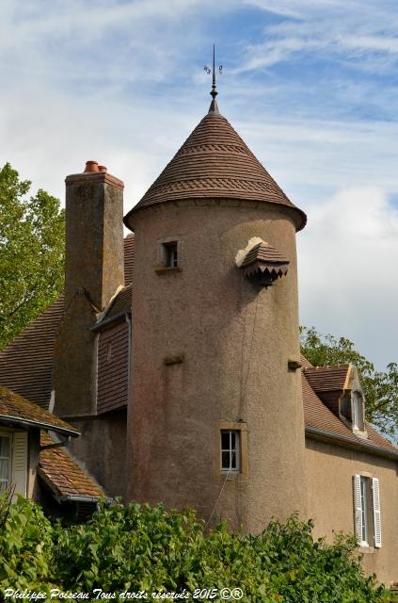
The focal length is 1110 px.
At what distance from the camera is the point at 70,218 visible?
24375 millimetres

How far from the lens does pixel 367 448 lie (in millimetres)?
26031

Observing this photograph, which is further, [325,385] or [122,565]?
[325,385]

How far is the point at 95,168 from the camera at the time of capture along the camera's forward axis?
80.7 ft

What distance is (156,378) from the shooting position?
20062mm

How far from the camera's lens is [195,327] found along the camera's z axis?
65.2ft

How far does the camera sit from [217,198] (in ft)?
66.6

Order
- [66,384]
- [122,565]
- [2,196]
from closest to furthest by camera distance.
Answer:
[122,565] → [66,384] → [2,196]

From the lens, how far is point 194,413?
19516mm

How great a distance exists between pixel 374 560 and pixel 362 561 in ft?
3.18

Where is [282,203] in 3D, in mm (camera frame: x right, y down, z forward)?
(1590, -1848, 21000)

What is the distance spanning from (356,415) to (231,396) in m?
7.82

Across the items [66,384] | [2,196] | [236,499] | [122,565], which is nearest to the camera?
[122,565]

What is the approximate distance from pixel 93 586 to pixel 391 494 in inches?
595

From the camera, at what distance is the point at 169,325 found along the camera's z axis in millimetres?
20094

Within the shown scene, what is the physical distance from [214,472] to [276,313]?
125 inches

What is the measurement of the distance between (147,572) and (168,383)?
229 inches

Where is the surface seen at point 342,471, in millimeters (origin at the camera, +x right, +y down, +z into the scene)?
(3216, 3819, 24875)

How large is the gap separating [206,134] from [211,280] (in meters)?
3.45

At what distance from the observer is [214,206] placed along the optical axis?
2036 centimetres

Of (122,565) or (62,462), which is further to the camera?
(62,462)

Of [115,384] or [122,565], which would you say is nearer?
[122,565]

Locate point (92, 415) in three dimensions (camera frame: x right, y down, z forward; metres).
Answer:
(-2.15, 2.31, 22.39)
